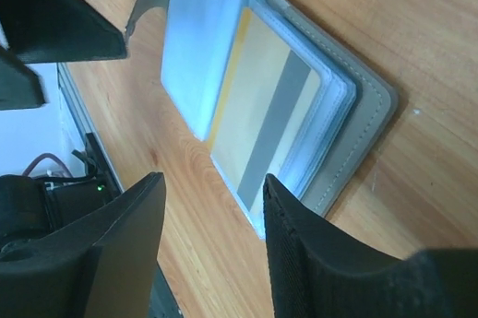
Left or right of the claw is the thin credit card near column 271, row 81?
right
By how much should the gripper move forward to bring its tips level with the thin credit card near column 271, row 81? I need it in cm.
3.9
